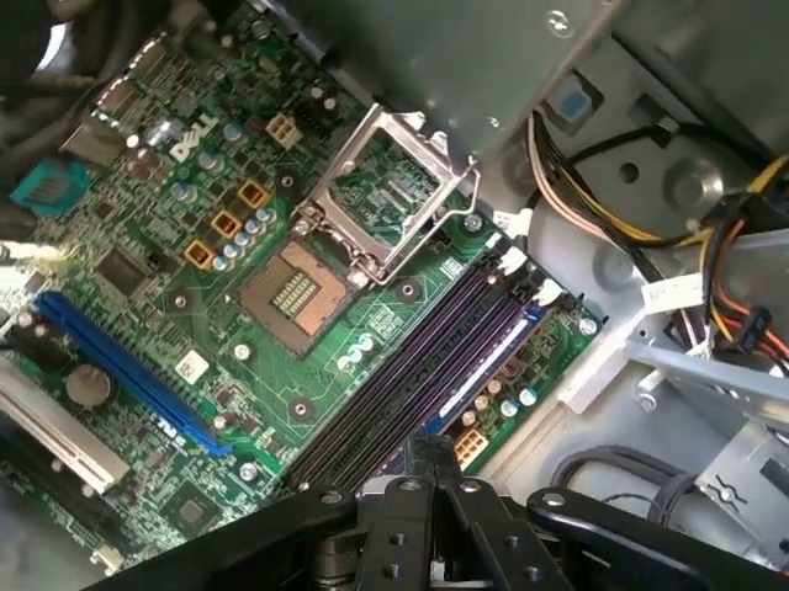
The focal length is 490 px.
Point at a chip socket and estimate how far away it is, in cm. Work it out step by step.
Position in the image: (294, 296)
Opposite edges: (263, 268), (328, 326)
Apparent size = √((328 − 263)² + (326 − 268)²) = 87 px
Real size ≈ 4.0 cm
Depth = focal length × real size / apparent size = 490 × 4.0 / 87 = 22.5 cm
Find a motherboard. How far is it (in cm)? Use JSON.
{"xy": [204, 362], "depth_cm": 22.8}
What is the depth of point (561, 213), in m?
0.23
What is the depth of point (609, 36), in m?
0.23
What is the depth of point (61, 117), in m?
0.17
